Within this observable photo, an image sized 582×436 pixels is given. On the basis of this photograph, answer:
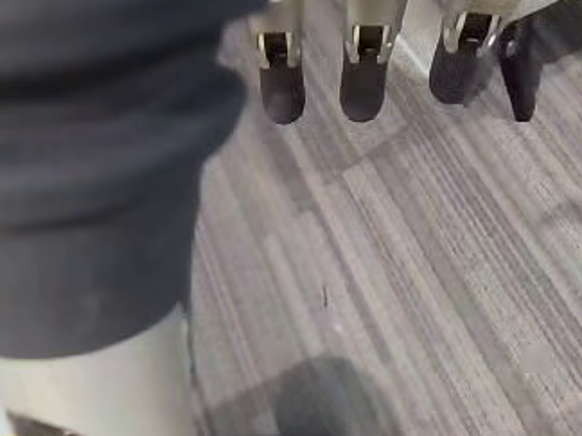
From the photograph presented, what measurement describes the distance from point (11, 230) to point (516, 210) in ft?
2.105

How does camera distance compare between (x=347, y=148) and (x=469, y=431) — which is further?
(x=347, y=148)

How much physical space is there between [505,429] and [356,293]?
0.745 ft

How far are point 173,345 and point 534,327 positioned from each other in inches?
23.41

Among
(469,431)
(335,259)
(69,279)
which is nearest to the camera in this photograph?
(69,279)

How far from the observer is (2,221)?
0.046 m

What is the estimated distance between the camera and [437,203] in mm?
670

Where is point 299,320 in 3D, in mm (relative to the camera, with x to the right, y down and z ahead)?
(11, 137, 719)

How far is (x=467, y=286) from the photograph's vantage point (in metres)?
0.625

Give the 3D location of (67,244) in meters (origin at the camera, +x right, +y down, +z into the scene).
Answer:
(-0.021, 0.002, 0.049)

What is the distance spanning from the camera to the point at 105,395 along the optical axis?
5.9 cm

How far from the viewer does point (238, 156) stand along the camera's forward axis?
0.855 metres

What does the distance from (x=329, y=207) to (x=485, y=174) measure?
20.3cm

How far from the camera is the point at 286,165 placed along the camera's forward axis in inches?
31.54

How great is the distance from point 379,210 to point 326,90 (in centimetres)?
20.9

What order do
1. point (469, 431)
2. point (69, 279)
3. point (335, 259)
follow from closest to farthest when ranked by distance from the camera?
point (69, 279) < point (469, 431) < point (335, 259)

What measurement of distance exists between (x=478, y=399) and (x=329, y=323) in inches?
7.84

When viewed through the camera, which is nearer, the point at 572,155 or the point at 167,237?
the point at 167,237

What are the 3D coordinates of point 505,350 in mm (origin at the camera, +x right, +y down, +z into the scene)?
(232, 144, 587)

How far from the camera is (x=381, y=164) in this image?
2.367ft

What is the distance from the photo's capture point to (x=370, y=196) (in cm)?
71.6

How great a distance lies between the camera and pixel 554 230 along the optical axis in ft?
1.966

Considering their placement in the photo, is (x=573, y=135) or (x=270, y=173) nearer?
(x=573, y=135)
